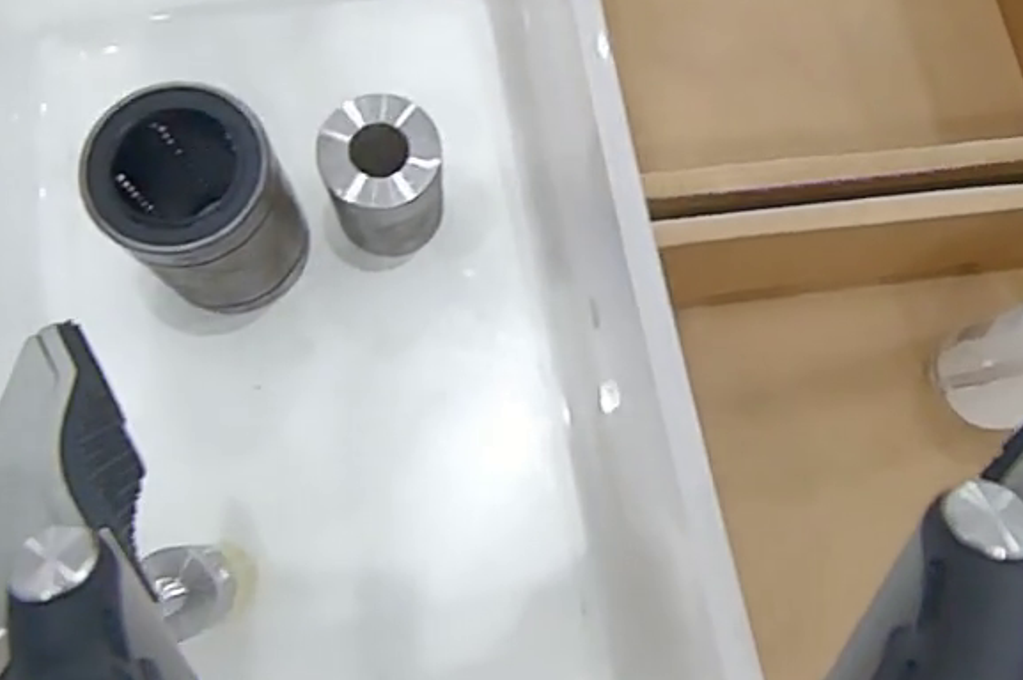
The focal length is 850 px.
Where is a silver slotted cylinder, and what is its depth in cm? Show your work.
Location: (380, 158)
Edge pixels: (320, 174), (442, 174)
Apparent size = 442 - 320 = 122 px
Real size: about 3.7 cm
Depth = focal length * real size / apparent size = 850 * 3.7 / 122 = 25.8 cm
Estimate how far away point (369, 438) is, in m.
0.286
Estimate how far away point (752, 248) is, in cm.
25.6
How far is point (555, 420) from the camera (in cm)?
29.4
